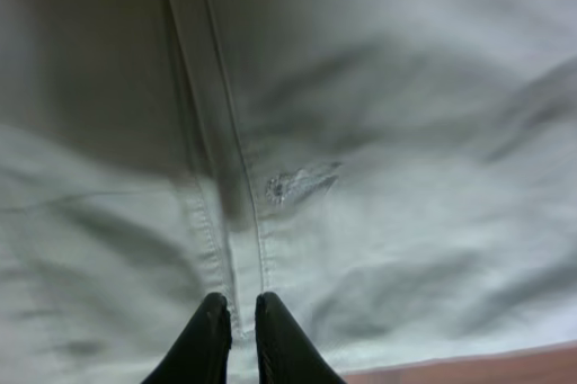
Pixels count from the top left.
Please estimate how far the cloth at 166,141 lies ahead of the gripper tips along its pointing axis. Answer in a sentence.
The forward distance from the fingertips along the approach axis to the cloth at 166,141 is 5.1 cm.

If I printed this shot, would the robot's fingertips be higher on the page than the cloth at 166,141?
No.

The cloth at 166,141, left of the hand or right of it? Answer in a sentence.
To bring the tool in line with the cloth at 166,141, nudge it left.

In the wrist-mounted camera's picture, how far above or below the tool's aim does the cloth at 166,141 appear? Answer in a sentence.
In the end effector's frame, the cloth at 166,141's up/down displacement from the approach line is 2.8 cm up.

